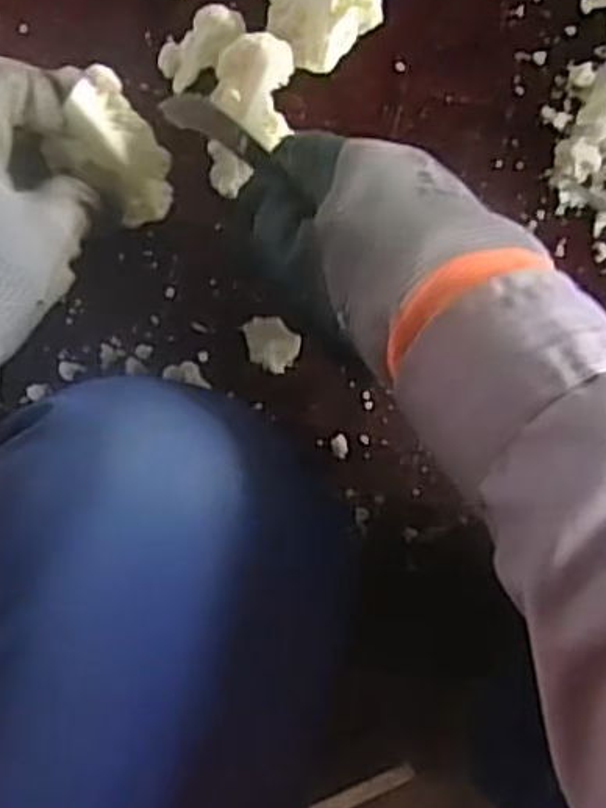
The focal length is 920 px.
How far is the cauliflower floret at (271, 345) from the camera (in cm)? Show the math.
Endpoints: (244, 339), (301, 339)
Physical size ≈ 2.5 cm
Size in pixels = 301 − 244 = 57 px
Distance from the camera = focal length × physical size / size in pixels = 920 × 2.5 / 57 = 40.4 cm
